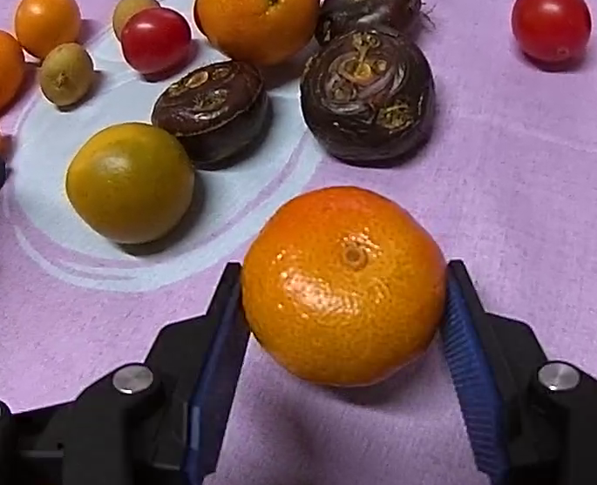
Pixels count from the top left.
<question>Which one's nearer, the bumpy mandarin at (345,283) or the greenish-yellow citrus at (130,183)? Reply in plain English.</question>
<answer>The bumpy mandarin, it seems.</answer>
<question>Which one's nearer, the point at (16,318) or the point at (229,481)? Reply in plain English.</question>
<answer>The point at (229,481), it seems.</answer>
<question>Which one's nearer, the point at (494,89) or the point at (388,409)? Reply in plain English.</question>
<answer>The point at (388,409), it seems.</answer>
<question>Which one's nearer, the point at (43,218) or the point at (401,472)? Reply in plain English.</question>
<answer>The point at (401,472), it seems.</answer>
